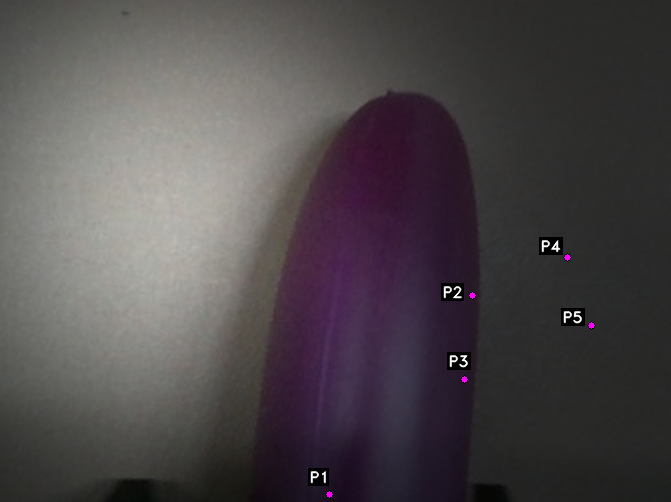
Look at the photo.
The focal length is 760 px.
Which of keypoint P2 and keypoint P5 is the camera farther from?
keypoint P5
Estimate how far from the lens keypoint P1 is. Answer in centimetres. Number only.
11.9
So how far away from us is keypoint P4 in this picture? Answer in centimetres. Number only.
18.0
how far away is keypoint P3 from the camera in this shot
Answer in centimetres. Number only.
13.3
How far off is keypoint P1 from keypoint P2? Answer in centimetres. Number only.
4.5
